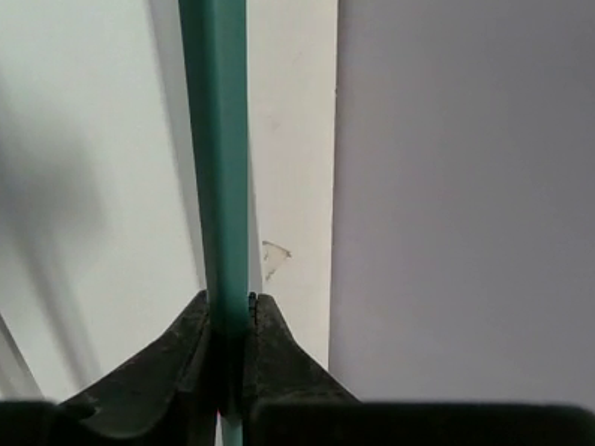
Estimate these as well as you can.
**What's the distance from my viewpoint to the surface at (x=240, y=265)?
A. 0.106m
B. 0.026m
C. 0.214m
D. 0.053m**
A. 0.106m

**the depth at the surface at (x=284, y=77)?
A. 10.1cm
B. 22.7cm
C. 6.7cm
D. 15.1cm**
B. 22.7cm

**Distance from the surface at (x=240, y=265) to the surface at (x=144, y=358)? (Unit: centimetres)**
2.3cm.

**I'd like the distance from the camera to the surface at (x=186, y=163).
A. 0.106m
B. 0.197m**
B. 0.197m

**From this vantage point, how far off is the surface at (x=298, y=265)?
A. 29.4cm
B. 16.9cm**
A. 29.4cm

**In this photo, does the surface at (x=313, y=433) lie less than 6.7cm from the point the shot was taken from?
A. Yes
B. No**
A. Yes

